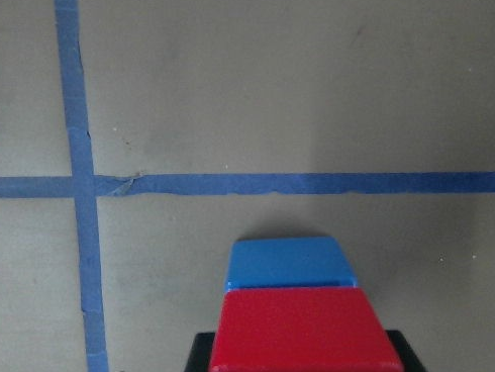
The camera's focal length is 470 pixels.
| lateral and vertical TCP move to the blue block at (x=288, y=262) | 0.1 centimeters left, 2.4 centimeters up. |
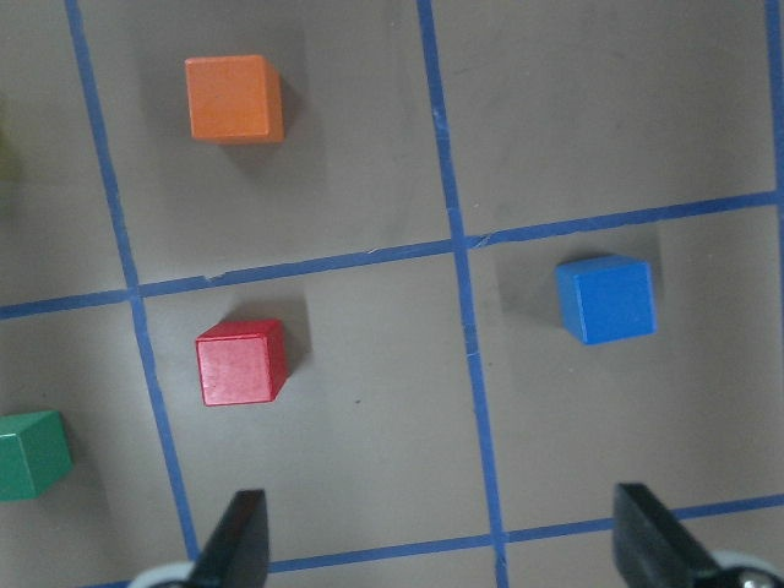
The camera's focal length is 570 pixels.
| lateral and vertical TCP move to the blue block at (x=605, y=293) | 12.6 centimeters right, 3.4 centimeters up. |
